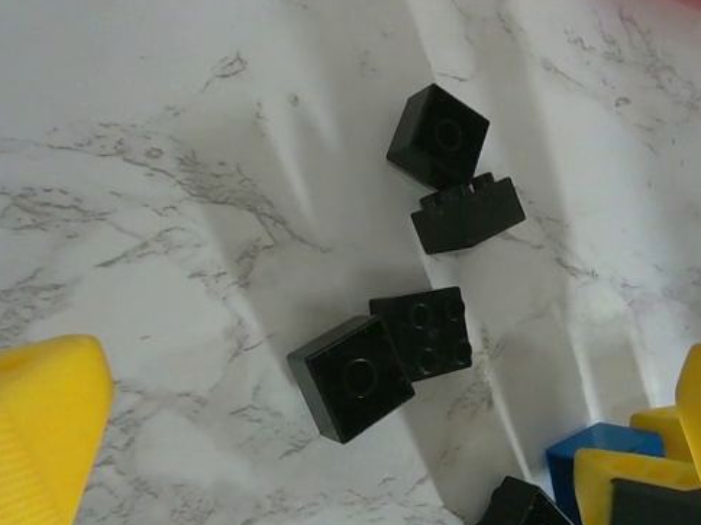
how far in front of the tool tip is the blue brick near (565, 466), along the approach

Around 85mm to go.

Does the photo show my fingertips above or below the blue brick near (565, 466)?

In the photo, the fingertips are above the blue brick near (565, 466).

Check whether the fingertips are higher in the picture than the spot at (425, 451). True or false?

True.

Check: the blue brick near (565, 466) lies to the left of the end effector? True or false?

False

